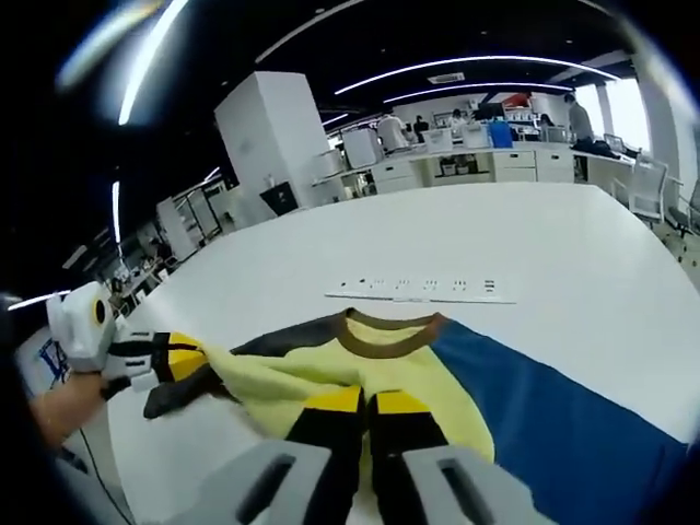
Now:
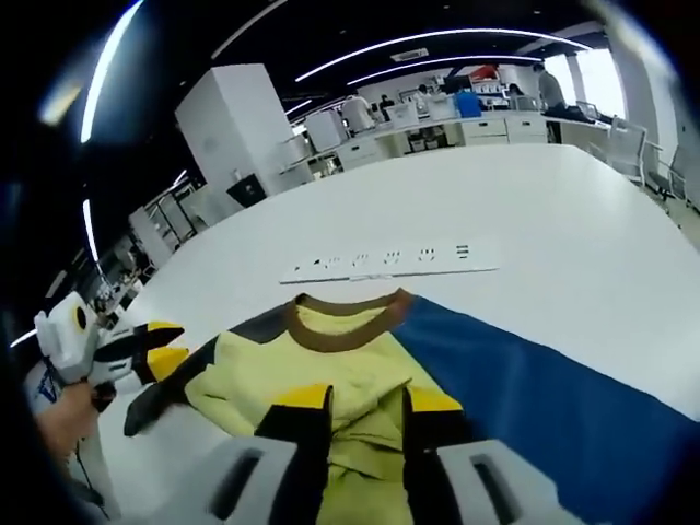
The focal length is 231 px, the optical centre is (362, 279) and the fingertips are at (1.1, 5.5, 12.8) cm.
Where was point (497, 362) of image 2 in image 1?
[508, 377]
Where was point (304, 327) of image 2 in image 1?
[353, 336]
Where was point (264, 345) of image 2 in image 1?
[313, 348]
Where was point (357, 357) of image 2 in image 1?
[398, 364]
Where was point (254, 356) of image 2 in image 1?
[304, 356]
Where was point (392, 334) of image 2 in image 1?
[430, 348]
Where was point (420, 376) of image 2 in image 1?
[452, 384]
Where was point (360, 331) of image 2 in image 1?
[402, 344]
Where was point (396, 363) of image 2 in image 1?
[432, 372]
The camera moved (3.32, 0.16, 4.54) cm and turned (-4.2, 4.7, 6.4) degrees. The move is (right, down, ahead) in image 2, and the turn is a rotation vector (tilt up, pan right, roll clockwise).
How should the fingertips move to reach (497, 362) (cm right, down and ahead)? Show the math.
In image 1: (508, 377)
Lens distortion: too large to triangulate
Depth ≈ 13.7 cm
Right of the camera ≈ 9.6 cm
Down from the camera ≈ 6.0 cm
From the fingertips = (right, down, depth) − fingertips = (9.6, 6.0, 13.7) − (1.1, 5.5, 12.8) = (8.5, 0.5, 0.9) cm
Between the fingers? no
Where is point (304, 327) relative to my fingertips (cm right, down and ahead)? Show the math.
In image 1: (353, 336)
Lens distortion: small
Corrected for the turn = (353, 336) rotated by (4.2, -4.7, -6.4) degrees = (340, 320)
Parallax in x = 340 − 304 = 36 px
Pixels from centre = 340 − 362 = -22 px
Depth = (focal length × move right − pixels from centre × move ahead) ÷ parallax = (231 × 3.32 − (-22) × 4.54) ÷ 36 = (766.92 − (-99.88)) ÷ 36 = 866.8 ÷ 36 = 24.1 cm
Right of the camera ≈ -6.3 cm
Down from the camera ≈ 5.3 cm
From the fingertips = (right, down, depth) − fingertips = (-6.3, 5.3, 24.1) − (1.1, 5.5, 12.8) = (-7.4, -0.2, 11.3) cm
Between the fingers? no
